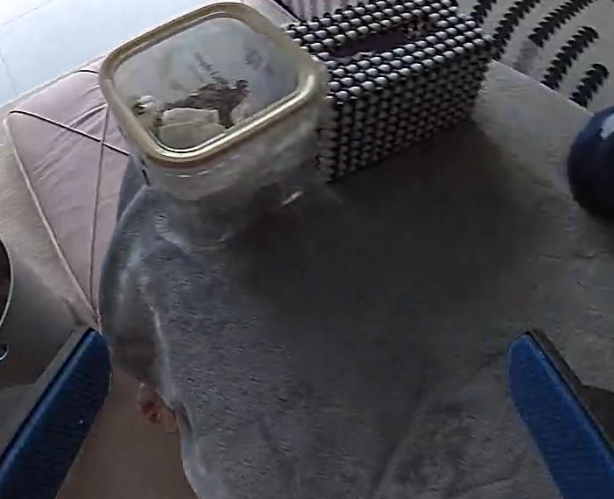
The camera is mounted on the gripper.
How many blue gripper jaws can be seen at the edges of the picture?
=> Two
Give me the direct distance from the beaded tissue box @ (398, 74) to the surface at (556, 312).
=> About 25.1 cm apart.
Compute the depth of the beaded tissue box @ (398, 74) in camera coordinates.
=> Depth: 43.4 cm.
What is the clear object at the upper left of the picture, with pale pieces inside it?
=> A clear food container
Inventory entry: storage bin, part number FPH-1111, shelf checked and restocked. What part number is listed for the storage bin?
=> The part number listed is FPH-1111.
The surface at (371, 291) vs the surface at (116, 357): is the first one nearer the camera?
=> yes
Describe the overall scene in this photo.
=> A surface covered with a soft grey cloth holds a clear container and a box with a black and silver beaded pattern. A pink cushioned piece with stitched lines is behind it on the left, and a dark rounded object is partly visible at the right edge. The blue-tipped jaws of a gripper reach in from the lower corners.
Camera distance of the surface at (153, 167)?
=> The depth is 36.3 cm.
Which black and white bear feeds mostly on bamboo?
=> The giant panda
